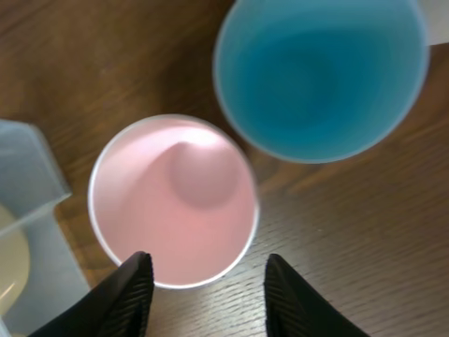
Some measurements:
Along its own axes, the gripper should go toward the blue cup near (321,60) by 7.0 cm right and 5.4 cm up.
Only counting the approach direction, the blue cup near (321,60) is forward of the fingertip plane by 12.4 cm.
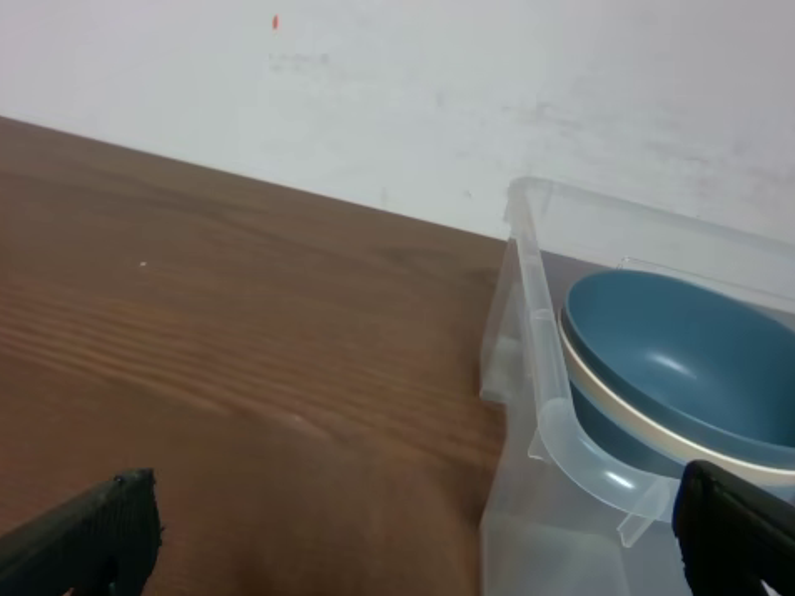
Only counting the approach direction, the blue bowl near (697,359) is forward of the fingertip plane by 24.4 cm.
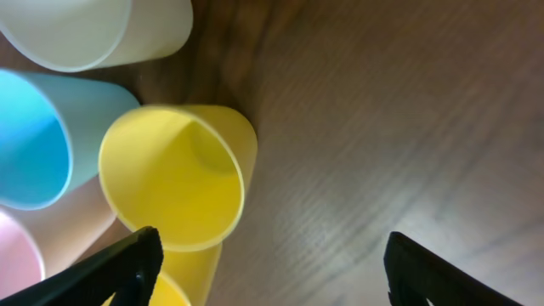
Only counting the approach direction, the blue cup near (59,110) is forward of the fingertip plane by 6.4 cm.
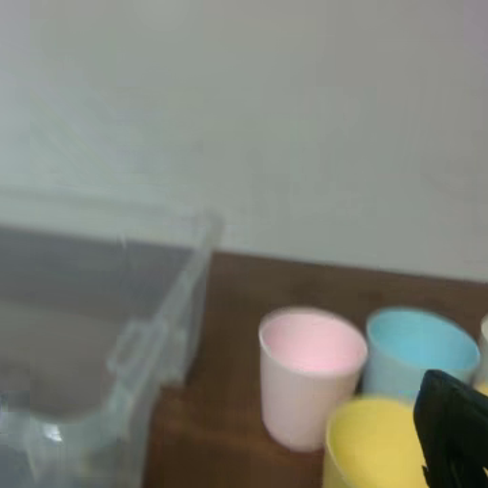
Only counting the approach direction, the blue cup near (418,343) is forward of the fingertip plane by 21.8 cm.
